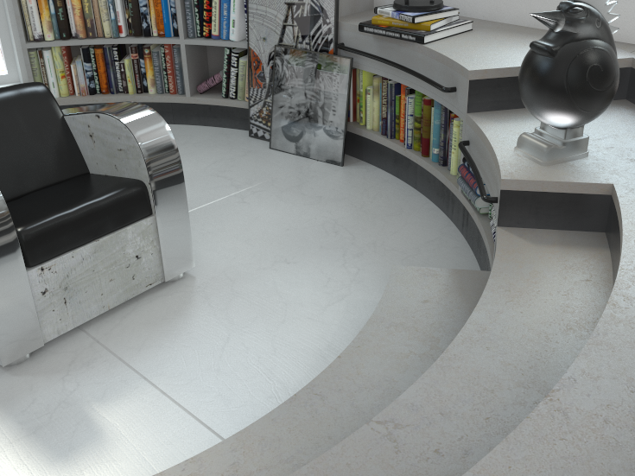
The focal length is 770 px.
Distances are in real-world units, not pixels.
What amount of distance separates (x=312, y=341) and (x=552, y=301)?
83 cm

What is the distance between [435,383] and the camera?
1.84 m

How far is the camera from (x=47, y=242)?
2.48m

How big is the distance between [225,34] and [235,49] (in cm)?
10

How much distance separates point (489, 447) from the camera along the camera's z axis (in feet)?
5.38

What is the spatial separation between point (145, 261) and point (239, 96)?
6.04 ft

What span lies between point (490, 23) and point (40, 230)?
233 centimetres

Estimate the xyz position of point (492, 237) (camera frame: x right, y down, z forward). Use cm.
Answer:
(65, 0, 286)

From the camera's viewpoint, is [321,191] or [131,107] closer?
[131,107]

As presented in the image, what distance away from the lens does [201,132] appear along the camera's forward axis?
447cm

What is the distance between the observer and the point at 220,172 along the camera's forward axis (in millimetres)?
3930

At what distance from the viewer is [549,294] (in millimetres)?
2176

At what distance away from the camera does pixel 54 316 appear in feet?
8.42

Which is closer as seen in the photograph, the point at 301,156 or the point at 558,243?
the point at 558,243

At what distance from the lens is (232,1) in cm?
416

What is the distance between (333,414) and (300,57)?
2382mm

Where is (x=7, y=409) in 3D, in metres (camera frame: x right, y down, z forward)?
(-0.94, 0.52, 2.33)

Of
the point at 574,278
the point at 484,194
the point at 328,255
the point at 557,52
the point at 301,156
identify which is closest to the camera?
the point at 574,278

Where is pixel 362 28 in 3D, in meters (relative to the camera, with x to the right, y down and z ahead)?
(0.21, -0.98, 3.57)

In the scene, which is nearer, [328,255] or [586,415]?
[586,415]

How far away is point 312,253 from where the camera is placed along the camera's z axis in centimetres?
314

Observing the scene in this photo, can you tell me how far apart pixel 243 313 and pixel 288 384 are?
0.45 metres

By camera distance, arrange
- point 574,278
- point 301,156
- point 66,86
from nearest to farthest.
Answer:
point 574,278
point 301,156
point 66,86
